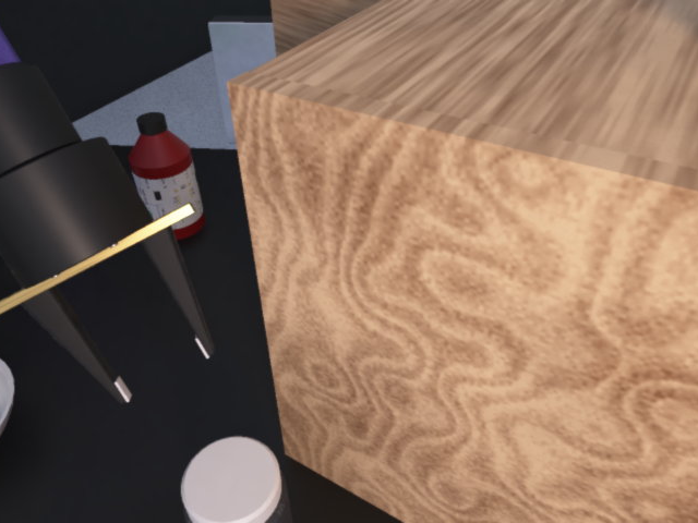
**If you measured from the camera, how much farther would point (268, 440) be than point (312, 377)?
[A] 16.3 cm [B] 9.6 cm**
B

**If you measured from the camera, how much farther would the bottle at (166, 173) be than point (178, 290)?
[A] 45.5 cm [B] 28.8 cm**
B

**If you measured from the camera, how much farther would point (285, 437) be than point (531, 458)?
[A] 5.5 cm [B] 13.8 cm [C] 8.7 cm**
B

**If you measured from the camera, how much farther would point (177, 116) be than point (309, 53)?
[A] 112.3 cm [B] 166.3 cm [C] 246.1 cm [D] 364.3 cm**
C

